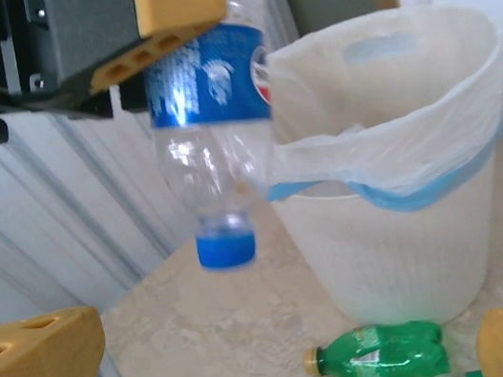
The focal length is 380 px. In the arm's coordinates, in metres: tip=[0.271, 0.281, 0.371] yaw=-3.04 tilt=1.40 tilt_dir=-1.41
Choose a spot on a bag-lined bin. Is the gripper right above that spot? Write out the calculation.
Bag-lined bin: at (413, 250)
Spot straight below the gripper: below the picture
Error right in the picture ~ 0.048 m
Error up in the picture ~ 0.180 m
Picture right, in the arm's axes = (cos(yaw), sin(yaw)) = (cos(-3.04), sin(-3.04)) = (-0.995, -0.101)
Picture up, in the arm's axes = (-sin(yaw), cos(yaw)) = (0.101, -0.995)
Move = error right * picture right + error up * picture up = 0.048 * (-0.995, -0.101) + 0.180 * (0.101, -0.995) = (-0.030, -0.184) m
New position = tip + move = (0.271, 0.281) + (-0.030, -0.184) = (0.241, 0.097) m
Distance to move = sqrt((-0.030)**2 + (-0.184)**2) = 0.186 m
Lined up (within 0.02 m)? 0.186 >= 0.02, so no
